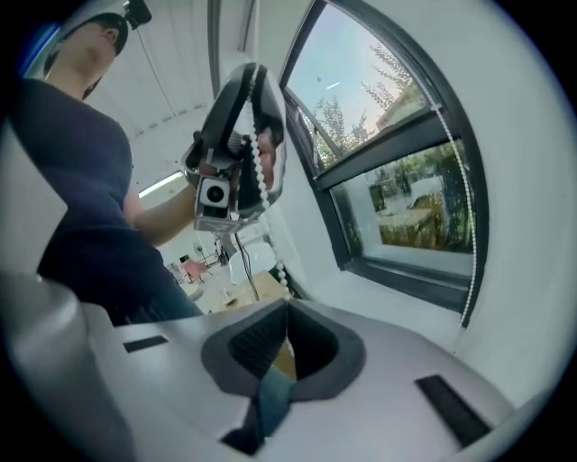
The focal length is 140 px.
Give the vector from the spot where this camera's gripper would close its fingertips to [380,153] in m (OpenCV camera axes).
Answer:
(0.328, -0.333, 0.282)

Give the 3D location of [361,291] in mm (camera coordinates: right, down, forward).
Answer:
(385, 312, 647)

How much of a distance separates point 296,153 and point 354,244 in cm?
72.8

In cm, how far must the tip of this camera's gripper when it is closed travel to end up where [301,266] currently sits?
71.5

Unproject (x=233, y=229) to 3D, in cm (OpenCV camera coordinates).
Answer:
(-7.5, -0.4, 17.3)

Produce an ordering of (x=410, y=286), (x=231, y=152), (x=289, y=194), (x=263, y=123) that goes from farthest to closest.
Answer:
1. (x=289, y=194)
2. (x=410, y=286)
3. (x=231, y=152)
4. (x=263, y=123)

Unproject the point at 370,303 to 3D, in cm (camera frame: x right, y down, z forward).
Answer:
(38.2, 33.5, 54.5)

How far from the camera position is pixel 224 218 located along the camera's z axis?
5.58 inches

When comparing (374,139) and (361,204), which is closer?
(374,139)

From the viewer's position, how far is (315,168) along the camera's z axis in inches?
31.03

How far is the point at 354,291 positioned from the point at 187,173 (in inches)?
32.39

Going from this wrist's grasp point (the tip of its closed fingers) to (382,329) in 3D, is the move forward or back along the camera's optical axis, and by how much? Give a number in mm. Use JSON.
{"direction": "back", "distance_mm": 55}

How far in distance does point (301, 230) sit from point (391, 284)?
56.6 cm

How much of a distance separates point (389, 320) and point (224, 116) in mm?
721

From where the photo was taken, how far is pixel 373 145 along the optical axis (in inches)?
15.57

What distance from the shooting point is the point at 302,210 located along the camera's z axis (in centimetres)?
78.9

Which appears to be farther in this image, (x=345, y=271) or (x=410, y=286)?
(x=345, y=271)

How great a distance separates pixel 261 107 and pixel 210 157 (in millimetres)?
80

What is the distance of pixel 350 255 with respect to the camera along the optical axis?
36.00 inches

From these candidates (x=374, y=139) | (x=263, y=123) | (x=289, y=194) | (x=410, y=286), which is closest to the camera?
(x=263, y=123)

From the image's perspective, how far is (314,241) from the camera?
0.82 m

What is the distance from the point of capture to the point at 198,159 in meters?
0.14

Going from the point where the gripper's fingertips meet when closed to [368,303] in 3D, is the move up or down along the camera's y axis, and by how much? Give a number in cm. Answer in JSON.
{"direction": "down", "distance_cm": 28.4}

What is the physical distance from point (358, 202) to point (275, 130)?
3.139 feet

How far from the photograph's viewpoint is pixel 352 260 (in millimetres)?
919

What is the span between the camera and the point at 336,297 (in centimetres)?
69.9

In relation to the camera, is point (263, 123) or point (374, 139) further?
point (374, 139)
